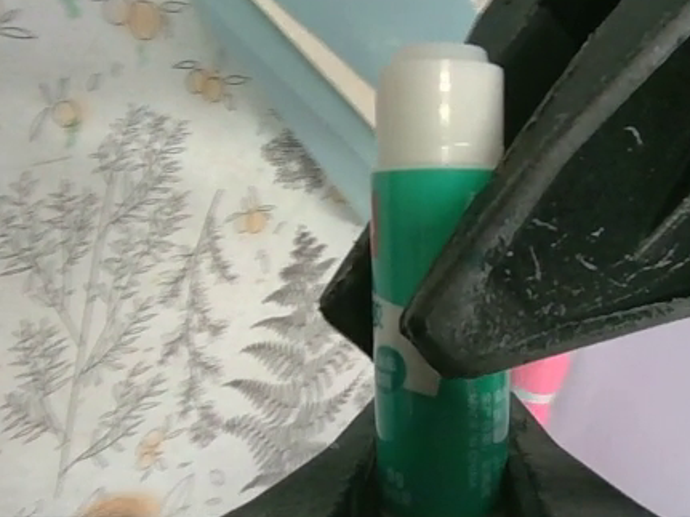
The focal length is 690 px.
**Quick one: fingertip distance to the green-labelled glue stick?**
76 mm.

